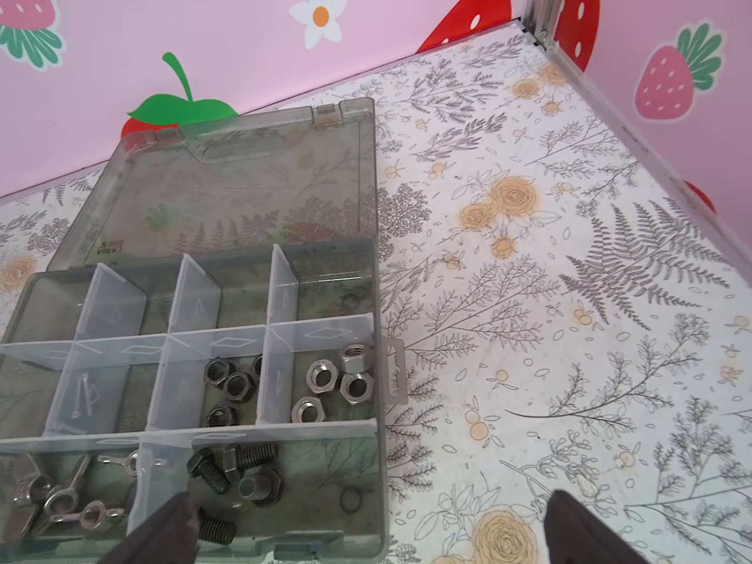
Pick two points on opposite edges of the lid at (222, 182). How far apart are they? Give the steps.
True size ≈ 30.3 cm
Edges: (90, 196), (374, 167)
Size in the image = sqrt((374 - 90)^2 + (196 - 167)^2) = 285 px
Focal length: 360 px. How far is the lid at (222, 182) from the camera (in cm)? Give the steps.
Depth = focal length * true size / size in the image = 360 * 30.3 / 285 = 38.3 cm
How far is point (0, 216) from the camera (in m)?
0.417
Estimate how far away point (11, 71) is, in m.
0.364
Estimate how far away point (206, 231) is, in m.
0.365
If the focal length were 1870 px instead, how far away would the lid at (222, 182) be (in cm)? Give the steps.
Depth = focal length * true size / size in the image = 1870 * 30.3 / 285 = 198.8 cm
